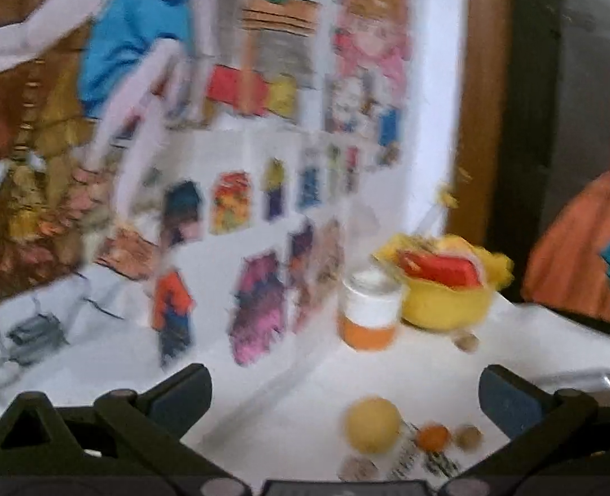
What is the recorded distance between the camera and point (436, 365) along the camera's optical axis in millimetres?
528

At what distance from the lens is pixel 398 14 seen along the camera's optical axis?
0.53 metres

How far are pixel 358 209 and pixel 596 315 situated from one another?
0.69 meters

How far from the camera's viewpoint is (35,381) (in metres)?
0.22

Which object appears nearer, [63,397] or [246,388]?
[63,397]

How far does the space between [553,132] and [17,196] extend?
3.016 feet

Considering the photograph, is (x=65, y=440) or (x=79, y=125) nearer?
(x=65, y=440)

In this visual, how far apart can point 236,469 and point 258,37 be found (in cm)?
38.7

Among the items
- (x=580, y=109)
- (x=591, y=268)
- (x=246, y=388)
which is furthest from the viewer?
(x=591, y=268)

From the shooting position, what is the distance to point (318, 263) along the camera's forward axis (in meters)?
0.48

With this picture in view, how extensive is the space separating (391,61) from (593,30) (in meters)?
0.53

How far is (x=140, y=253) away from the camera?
27.6 cm

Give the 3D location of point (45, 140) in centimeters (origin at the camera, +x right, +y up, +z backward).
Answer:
(-14.6, 6.0, -19.6)

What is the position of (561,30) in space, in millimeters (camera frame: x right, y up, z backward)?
(531, 476, -683)

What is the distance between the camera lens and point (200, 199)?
31.0 cm

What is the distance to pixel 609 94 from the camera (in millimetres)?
669

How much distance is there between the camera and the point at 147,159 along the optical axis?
26.1cm

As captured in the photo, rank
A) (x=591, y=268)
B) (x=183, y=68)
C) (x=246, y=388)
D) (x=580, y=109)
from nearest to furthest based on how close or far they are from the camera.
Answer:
1. (x=183, y=68)
2. (x=246, y=388)
3. (x=580, y=109)
4. (x=591, y=268)

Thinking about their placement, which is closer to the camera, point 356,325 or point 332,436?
point 332,436

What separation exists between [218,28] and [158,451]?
0.972ft

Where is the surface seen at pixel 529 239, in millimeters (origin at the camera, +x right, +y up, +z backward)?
(508, 24, -857)

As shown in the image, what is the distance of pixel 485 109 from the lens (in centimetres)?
63.9

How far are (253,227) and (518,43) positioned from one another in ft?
2.47
